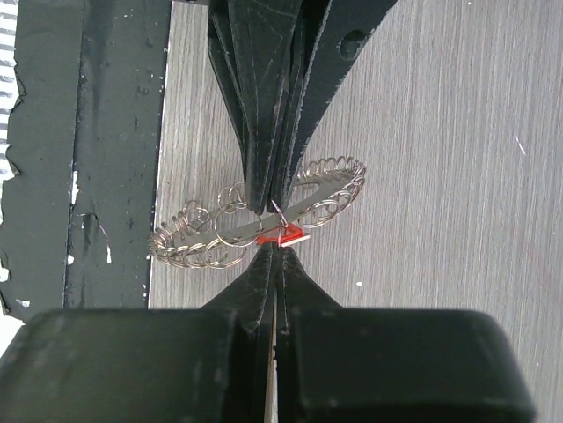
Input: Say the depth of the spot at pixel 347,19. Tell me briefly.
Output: 9.7 centimeters or so.
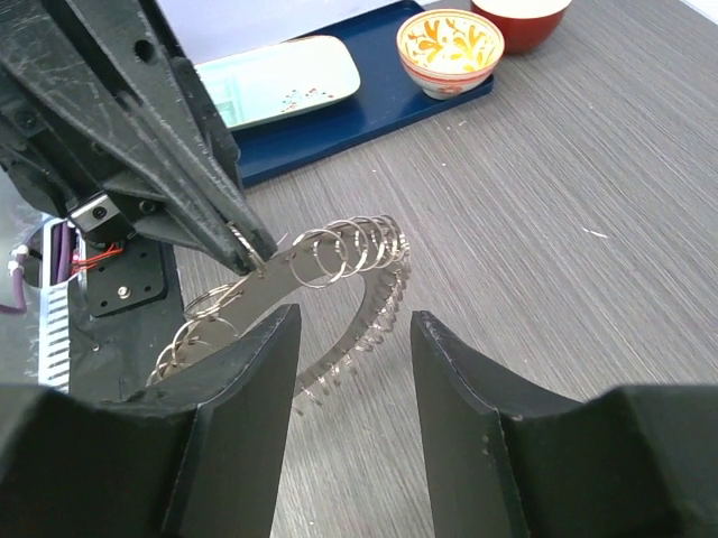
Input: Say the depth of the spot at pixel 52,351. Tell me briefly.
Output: 37.5 centimeters or so.
